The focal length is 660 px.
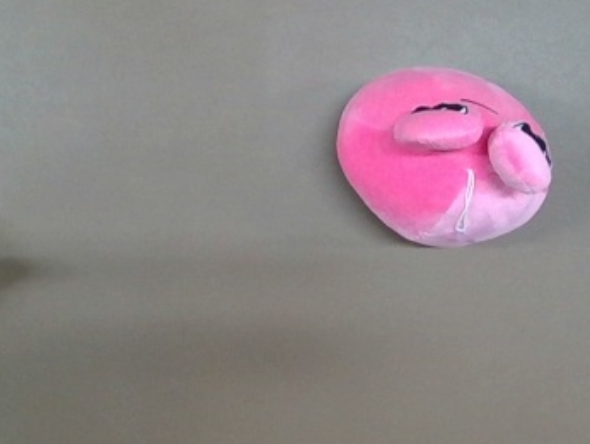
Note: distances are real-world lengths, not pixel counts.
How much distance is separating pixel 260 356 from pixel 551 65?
1.360ft

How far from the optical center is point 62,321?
71.7 centimetres

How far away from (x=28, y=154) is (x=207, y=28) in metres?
0.230

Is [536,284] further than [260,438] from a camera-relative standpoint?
No

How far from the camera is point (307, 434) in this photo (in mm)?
701

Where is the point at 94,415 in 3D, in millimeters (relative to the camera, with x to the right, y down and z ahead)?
(-217, 211, 726)

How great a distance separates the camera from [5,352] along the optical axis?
0.728 m

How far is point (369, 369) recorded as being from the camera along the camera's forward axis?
685 millimetres

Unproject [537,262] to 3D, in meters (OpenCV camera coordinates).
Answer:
(0.245, 0.040, 0.653)

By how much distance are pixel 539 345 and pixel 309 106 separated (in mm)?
337

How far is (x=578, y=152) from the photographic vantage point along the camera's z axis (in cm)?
63.5

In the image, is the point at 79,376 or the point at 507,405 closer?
the point at 507,405

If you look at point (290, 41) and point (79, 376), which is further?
point (79, 376)

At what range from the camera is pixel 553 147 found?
2.091ft

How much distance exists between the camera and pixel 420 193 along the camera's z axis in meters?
0.536

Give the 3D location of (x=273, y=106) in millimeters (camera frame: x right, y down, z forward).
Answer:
(-21, -115, 665)

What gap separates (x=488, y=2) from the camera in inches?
24.74

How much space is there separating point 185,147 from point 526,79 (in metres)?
0.346

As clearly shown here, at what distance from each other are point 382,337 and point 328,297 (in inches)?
2.74

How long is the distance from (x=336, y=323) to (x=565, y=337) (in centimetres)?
23.3

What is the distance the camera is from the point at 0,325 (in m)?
0.726
